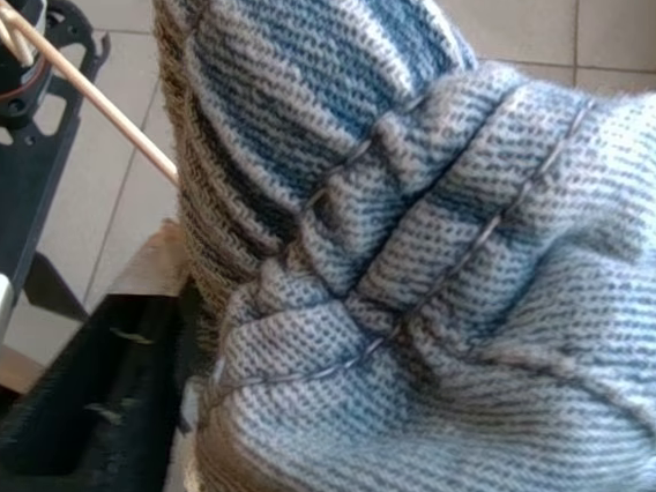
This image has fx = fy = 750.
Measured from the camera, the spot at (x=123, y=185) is 107.8 centimetres away.
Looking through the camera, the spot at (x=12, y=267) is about 52.1 centimetres away.
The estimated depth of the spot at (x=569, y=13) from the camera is 116.3 centimetres.
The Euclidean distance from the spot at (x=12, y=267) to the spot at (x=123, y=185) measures 57.0 centimetres.
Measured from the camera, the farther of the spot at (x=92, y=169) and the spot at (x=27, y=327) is the spot at (x=92, y=169).
